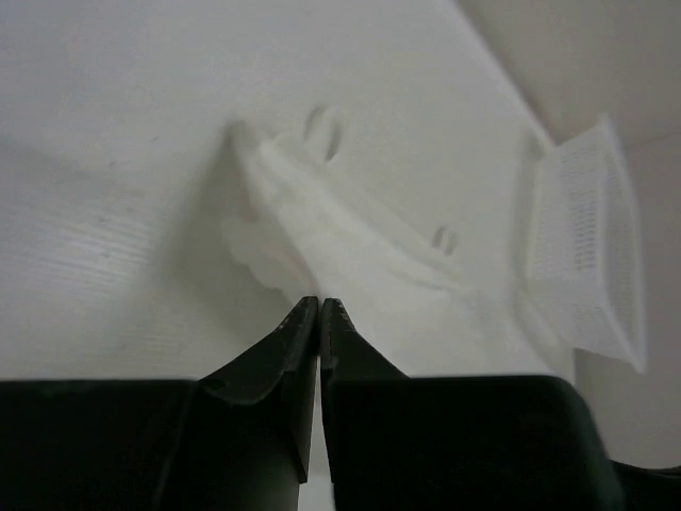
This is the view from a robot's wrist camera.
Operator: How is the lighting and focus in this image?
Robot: Dim and blurry
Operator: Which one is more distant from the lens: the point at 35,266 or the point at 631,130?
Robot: point at 631,130
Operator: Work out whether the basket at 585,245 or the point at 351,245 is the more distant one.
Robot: basket
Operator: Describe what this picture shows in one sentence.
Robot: A dark gripper is in front of a crumpled piece of white cloth on a pale surface, with a white plastic basket off to the right.
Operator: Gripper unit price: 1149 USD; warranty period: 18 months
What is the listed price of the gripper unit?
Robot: The gripper unit is listed at 1149 USD.
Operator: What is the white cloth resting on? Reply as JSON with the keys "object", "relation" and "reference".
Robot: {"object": "white cloth", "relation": "on", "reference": "pale surface"}
